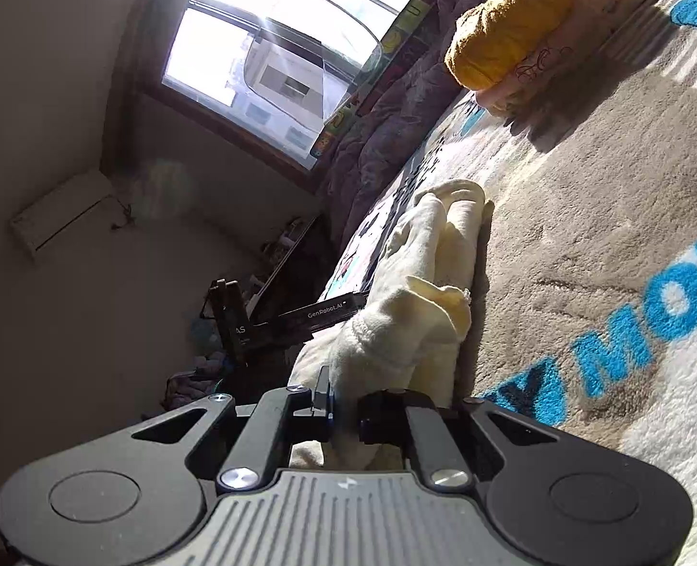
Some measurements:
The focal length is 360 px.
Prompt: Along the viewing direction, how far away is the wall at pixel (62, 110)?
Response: 58.6 inches.

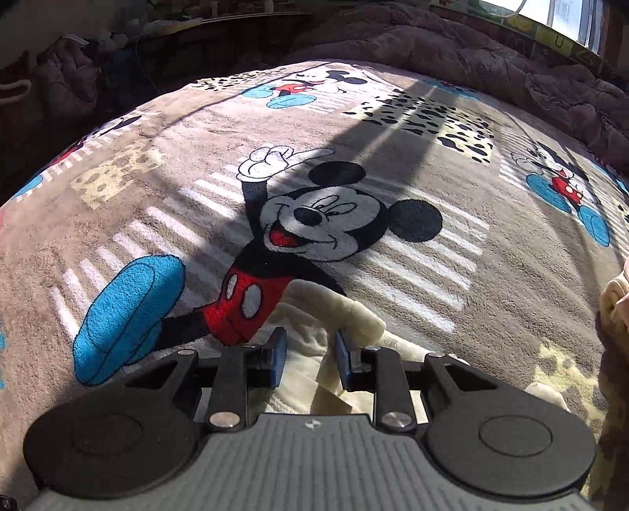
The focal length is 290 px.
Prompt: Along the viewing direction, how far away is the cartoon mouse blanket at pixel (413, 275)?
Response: 8.7 inches.

